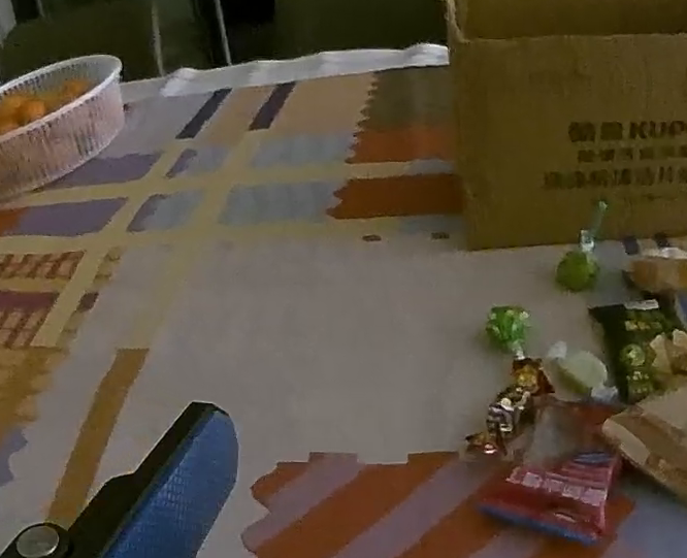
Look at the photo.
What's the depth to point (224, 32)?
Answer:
1902 mm.
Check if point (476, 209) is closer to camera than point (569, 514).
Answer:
No.
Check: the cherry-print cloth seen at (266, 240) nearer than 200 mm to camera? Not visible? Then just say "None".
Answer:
None
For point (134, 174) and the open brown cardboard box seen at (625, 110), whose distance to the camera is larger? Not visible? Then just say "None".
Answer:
Point (134, 174).
